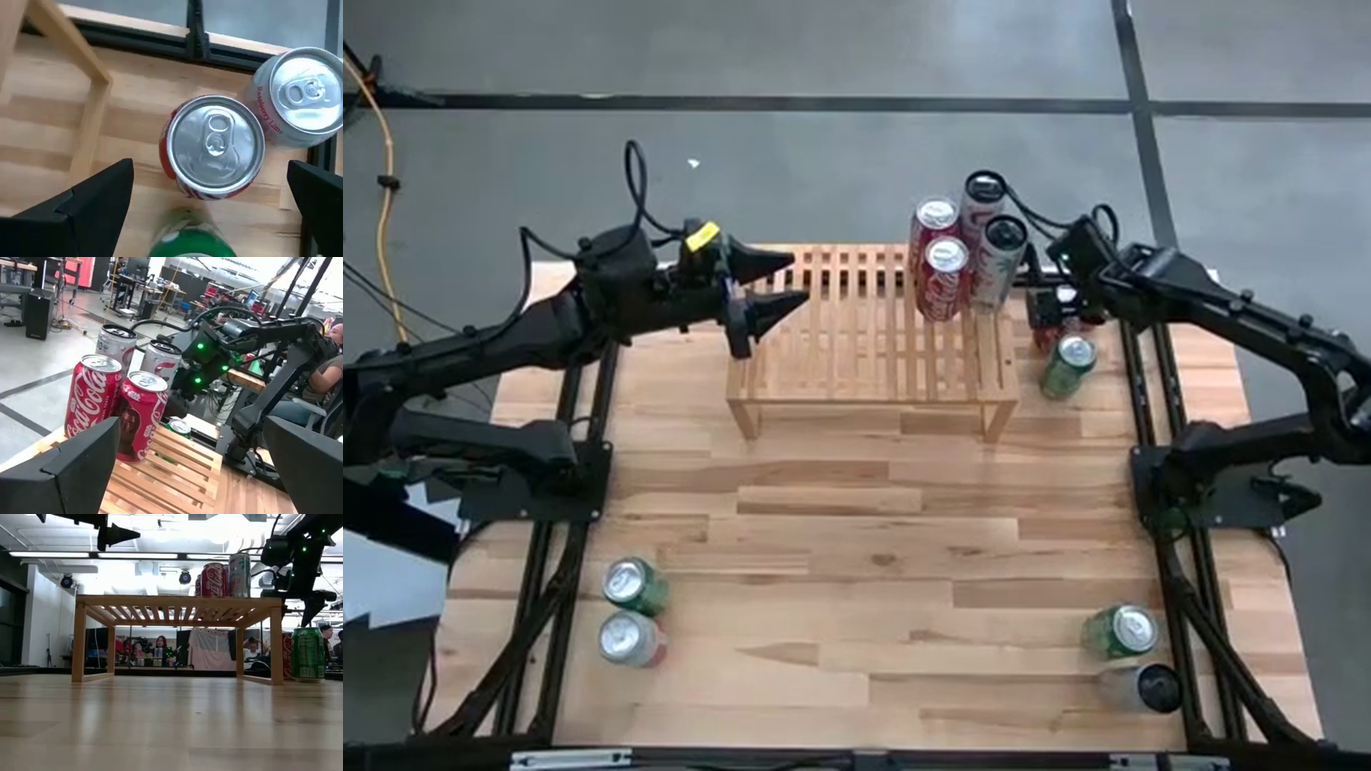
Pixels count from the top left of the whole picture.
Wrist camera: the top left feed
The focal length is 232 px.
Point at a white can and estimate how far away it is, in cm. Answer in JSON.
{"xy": [304, 93], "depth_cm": 13.9}
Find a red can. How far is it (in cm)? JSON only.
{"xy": [211, 145], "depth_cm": 13.0}
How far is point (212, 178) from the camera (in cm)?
12.7
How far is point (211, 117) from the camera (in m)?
0.133
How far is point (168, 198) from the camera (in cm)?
23.8
